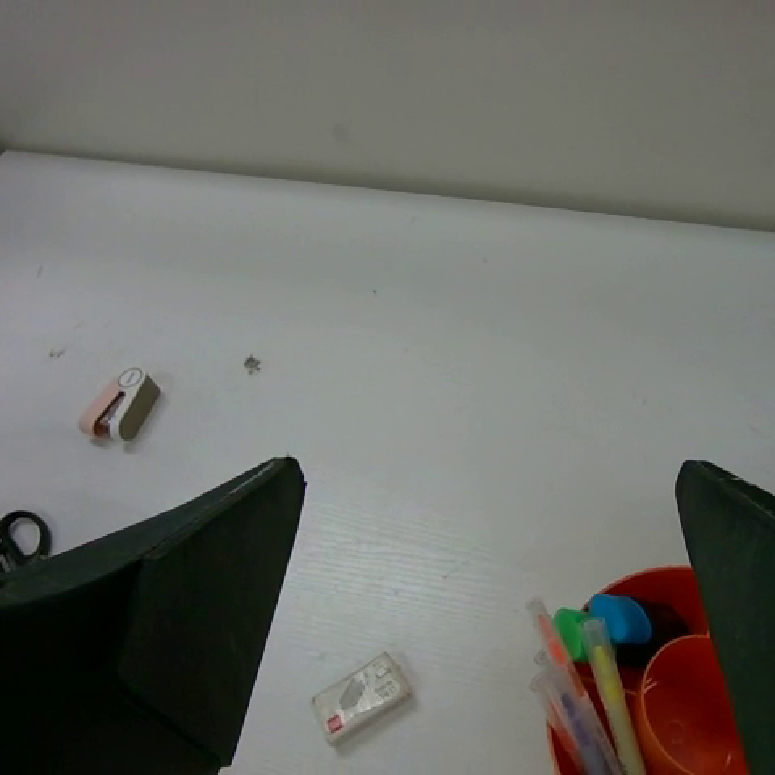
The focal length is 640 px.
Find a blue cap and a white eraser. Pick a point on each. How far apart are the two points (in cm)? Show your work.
Blue cap: pixel (628, 625), depth ≈ 31.3 cm
White eraser: pixel (373, 690), depth ≈ 39.5 cm
Gap across the image ≈ 15.8 cm
Depth gap = 39.5 − 31.3 = 8.2 cm
Straight-line distance = √(gap across the image² + depth gap²) = √(15.8² + 8.2²) = 17.8 cm
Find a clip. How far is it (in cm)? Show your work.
Position in the image: (120, 410)
Opposite edges: (99, 436), (148, 376)
Apparent span = √((148 − 99)² + (436 − 376)²) = 77 px
Actual span ≈ 6.3 cm
Distance from the camera = focal length × actual span / apparent span = 640 × 6.3 / 77 = 52.4 cm
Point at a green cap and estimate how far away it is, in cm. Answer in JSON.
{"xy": [567, 620], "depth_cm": 31.9}
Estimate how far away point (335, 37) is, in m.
0.589
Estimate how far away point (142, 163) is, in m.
0.778
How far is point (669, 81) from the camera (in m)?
0.548
